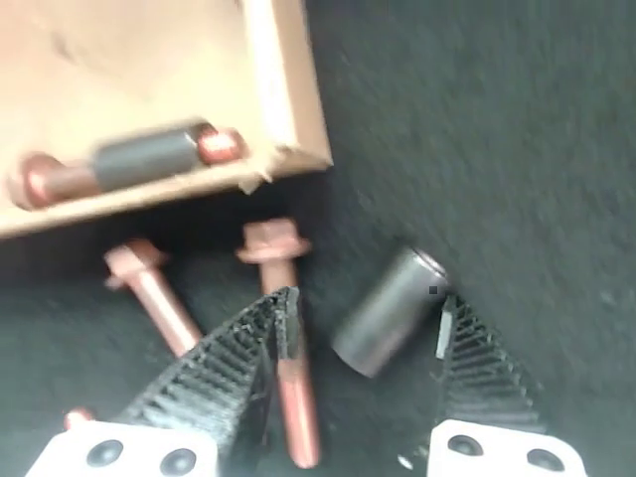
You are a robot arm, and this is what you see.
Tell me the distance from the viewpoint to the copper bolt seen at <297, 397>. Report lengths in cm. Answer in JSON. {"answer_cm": 13.1}
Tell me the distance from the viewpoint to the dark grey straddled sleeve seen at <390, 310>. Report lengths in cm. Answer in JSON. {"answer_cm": 12.4}
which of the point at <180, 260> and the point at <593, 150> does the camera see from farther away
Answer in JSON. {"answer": "point at <180, 260>"}
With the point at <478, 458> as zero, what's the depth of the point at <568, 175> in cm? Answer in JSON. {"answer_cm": 4.7}
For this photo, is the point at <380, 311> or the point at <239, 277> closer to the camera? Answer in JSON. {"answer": "point at <380, 311>"}
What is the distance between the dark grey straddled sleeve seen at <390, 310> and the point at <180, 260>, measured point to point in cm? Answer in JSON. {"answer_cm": 7.6}
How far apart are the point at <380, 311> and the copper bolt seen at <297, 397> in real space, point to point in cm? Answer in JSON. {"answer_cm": 3.5}
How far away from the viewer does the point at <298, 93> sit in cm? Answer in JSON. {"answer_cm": 10.7}
